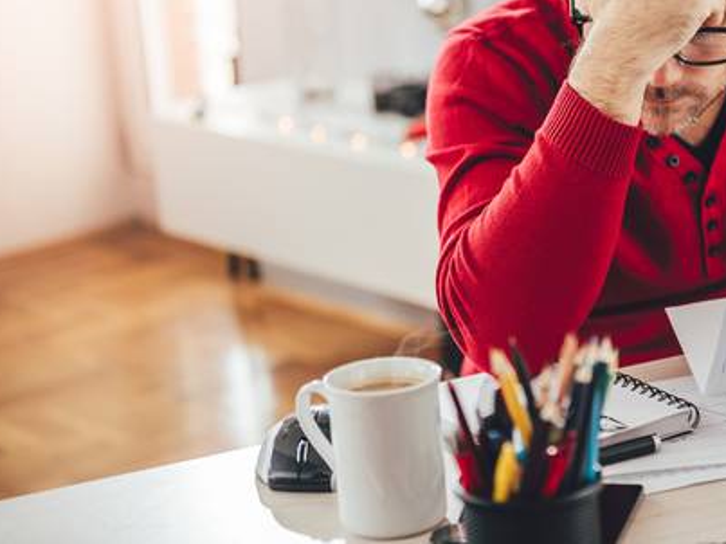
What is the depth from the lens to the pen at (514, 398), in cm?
80.5
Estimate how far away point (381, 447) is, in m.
0.887
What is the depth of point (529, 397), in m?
0.804
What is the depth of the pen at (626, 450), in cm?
101.3
